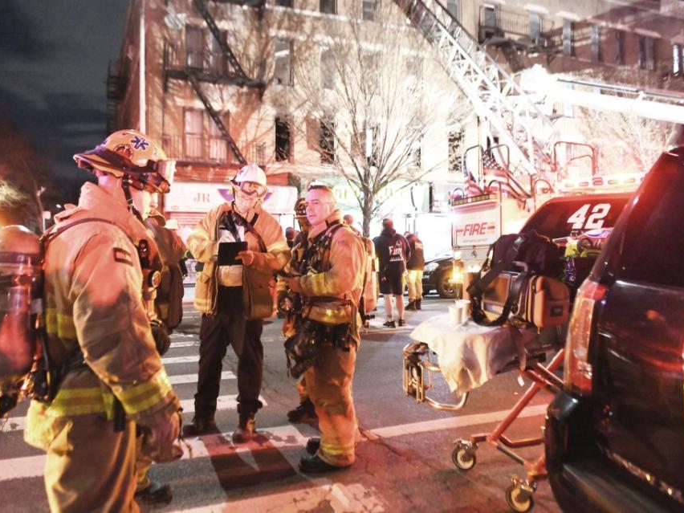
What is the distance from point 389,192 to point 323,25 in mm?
7214

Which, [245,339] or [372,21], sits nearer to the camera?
[245,339]

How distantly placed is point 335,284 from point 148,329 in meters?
1.64

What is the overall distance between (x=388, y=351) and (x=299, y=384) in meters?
2.92

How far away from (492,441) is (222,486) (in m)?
1.72

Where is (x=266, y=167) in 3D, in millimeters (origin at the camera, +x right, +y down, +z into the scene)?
(-3149, -3734, 21484)

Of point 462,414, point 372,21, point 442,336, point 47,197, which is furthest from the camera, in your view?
point 47,197

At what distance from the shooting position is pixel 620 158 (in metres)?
20.1

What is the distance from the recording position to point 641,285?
6.35 feet

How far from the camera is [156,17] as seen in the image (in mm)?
20052

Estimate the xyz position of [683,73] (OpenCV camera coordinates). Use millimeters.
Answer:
(16636, -8921, 25423)

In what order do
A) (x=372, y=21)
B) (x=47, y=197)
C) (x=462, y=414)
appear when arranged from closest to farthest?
(x=462, y=414), (x=372, y=21), (x=47, y=197)

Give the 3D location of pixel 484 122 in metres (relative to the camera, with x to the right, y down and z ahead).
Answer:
(5.06, -4.77, 18.39)

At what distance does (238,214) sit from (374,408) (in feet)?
7.24

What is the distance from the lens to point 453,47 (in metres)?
18.6

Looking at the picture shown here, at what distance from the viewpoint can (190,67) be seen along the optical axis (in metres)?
20.4

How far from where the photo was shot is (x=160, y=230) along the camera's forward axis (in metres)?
2.71

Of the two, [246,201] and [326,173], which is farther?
[326,173]

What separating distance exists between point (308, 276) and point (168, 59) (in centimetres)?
1982

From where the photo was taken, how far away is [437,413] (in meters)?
4.68

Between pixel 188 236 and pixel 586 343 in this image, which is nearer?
pixel 586 343

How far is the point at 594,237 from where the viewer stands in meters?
5.41

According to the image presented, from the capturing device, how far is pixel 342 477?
3343 mm
